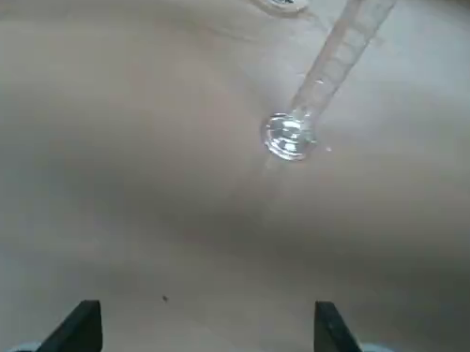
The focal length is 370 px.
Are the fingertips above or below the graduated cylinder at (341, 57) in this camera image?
below
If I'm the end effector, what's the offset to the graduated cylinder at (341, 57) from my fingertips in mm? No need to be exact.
right 98, then up 140, then forward 167
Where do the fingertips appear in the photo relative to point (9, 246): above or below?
below
